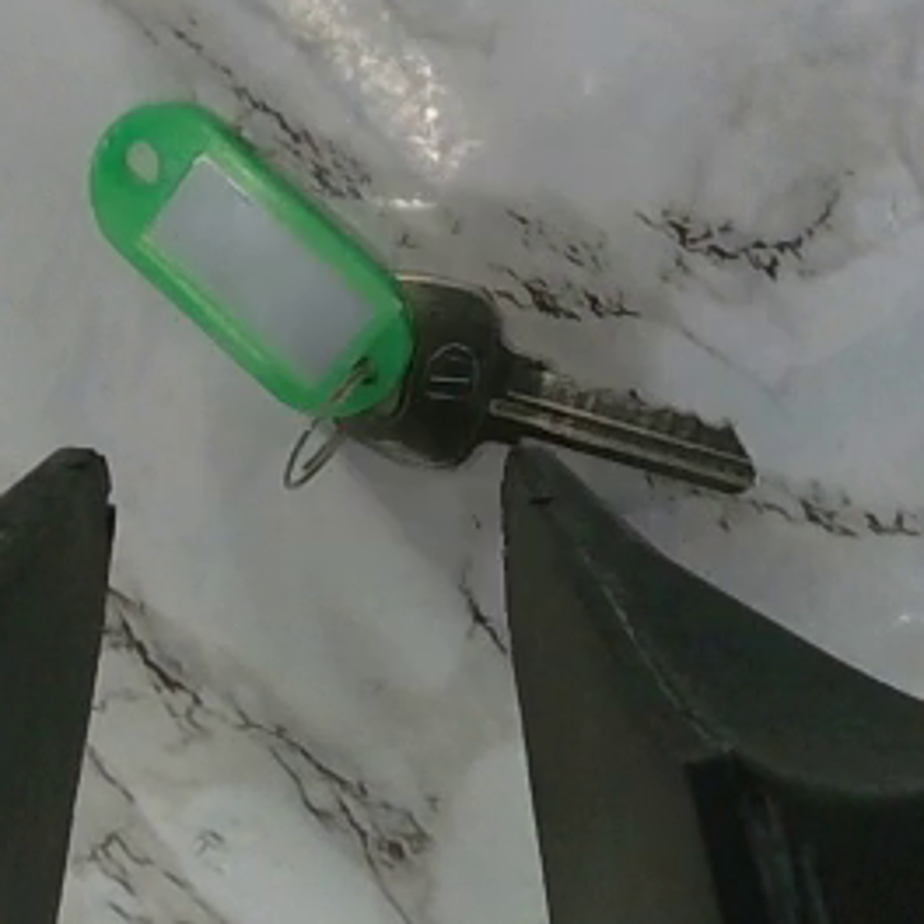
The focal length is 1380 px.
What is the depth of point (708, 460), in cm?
16.4
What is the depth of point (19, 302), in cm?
19.2
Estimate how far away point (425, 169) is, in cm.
16.7
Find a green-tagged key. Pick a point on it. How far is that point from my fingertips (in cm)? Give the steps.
Where the fingertips would meet: pixel (299, 480), depth: about 14.9 cm
Green-tagged key: pixel (243, 253), depth: about 17.6 cm
Forward = object depth - fingertip depth = 17.6 - 14.9 = 2.7 cm
Right of the fingertips: about -0.8 cm
Down from the fingertips: about -2.5 cm
Distance = sqrt(forward^2 + right^2 + down^2) = sqrt(2.7^2 + (-0.8)^2 + (-2.5)^2) = 3.8 cm
